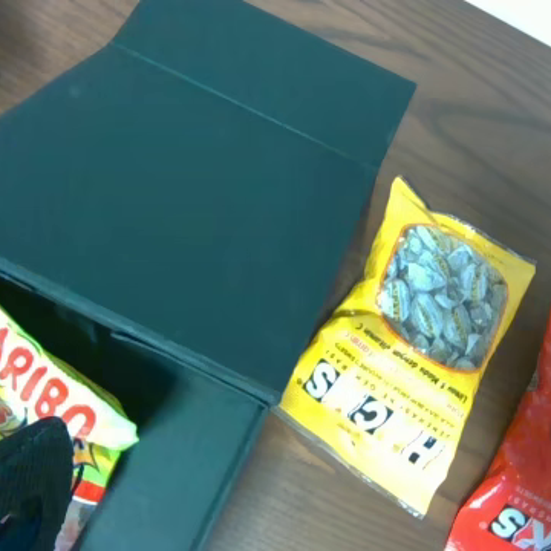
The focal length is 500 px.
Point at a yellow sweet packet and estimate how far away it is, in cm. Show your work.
Position in the image: (380, 391)
Opposite edges: (347, 464), (474, 228)
Size in the image = sqrt((474 - 347)^2 + (464 - 228)^2) = 268 px
Real size ≈ 16.3 cm
Depth = focal length * real size / size in the image = 500 * 16.3 / 268 = 30.4 cm
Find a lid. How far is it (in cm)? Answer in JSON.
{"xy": [159, 192], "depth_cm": 26.7}
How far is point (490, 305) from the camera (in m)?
0.299
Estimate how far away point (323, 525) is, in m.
0.283
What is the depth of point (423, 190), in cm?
34.0
